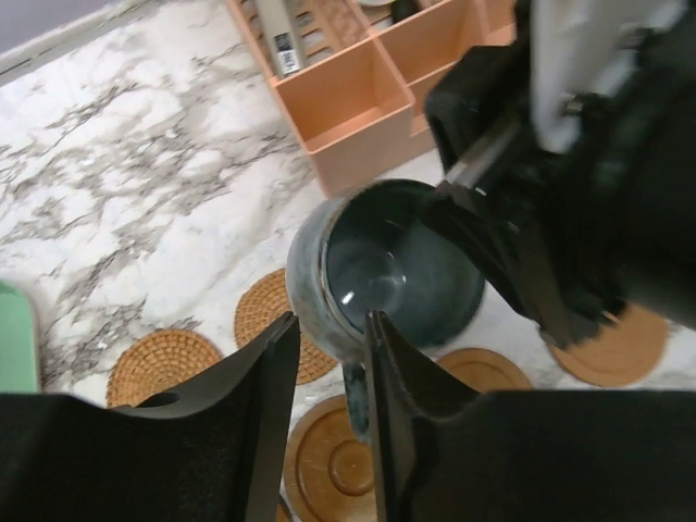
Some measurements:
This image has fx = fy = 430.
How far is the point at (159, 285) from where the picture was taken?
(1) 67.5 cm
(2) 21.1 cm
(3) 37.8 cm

3

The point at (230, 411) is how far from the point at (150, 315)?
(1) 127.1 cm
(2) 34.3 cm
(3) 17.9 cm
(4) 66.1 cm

2

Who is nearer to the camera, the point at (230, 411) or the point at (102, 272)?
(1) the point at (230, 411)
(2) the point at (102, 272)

1

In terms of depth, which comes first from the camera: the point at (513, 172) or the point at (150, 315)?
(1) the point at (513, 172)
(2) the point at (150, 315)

1

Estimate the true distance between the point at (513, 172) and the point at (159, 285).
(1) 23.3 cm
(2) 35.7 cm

2

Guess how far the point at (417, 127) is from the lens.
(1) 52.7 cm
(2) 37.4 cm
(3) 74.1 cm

2

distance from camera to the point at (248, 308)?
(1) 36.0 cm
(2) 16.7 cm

1

